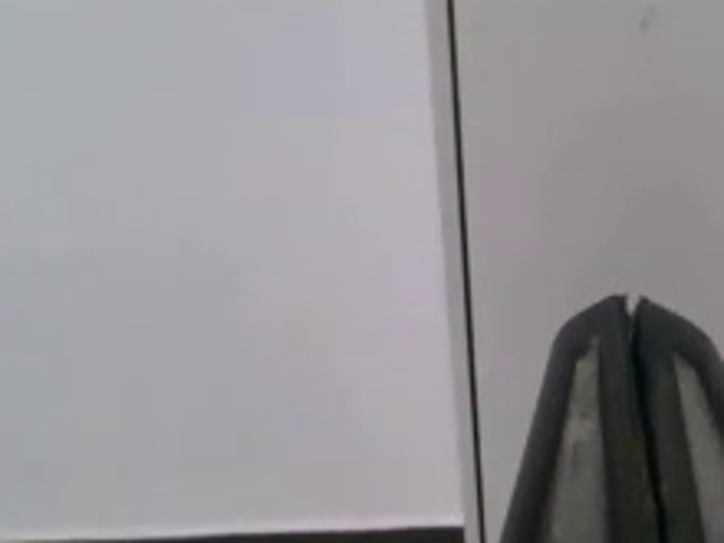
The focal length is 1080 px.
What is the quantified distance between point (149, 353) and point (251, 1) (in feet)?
1.03

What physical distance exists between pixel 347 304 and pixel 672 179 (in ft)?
1.38

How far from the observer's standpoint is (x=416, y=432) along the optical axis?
0.94 m

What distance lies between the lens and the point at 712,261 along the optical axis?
49.1 cm

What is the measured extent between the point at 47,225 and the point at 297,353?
0.675 feet

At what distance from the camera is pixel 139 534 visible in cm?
103.2

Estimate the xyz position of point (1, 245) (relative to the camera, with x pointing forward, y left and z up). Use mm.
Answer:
(843, 257, 16)

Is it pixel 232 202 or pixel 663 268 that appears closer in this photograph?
pixel 663 268

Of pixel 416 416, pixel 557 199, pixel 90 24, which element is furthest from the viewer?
pixel 416 416

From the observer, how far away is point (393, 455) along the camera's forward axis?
37.60 inches

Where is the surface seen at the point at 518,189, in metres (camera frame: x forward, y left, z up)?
(0.469, -0.068, 0.035)

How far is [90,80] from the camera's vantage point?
759mm

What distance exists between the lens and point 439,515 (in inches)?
39.17

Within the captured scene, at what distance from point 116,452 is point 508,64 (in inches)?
25.45

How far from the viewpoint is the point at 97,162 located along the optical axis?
797mm

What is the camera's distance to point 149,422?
0.95 metres

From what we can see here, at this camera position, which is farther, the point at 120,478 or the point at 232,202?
the point at 120,478

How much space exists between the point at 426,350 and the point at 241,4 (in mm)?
301

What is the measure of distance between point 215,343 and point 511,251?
17.45 inches

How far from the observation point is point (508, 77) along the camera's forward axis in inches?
17.21

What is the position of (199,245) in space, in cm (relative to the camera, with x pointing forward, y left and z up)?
(82.9, 11.7, 1.7)

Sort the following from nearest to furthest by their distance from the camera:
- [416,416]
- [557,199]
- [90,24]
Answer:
[557,199], [90,24], [416,416]
